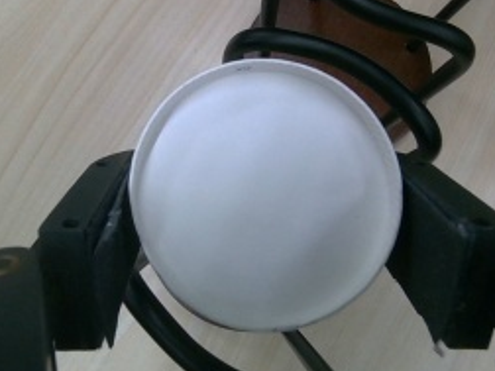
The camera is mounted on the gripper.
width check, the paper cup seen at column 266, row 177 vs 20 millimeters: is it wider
Yes
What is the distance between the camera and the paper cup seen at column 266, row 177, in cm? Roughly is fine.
Approx. 8 centimeters
